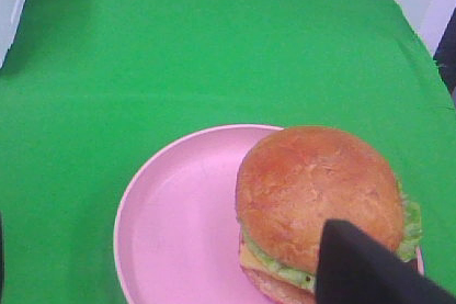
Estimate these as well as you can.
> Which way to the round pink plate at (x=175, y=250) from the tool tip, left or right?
right
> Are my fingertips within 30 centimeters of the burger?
yes
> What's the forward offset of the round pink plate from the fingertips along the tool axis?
~23.0 centimeters
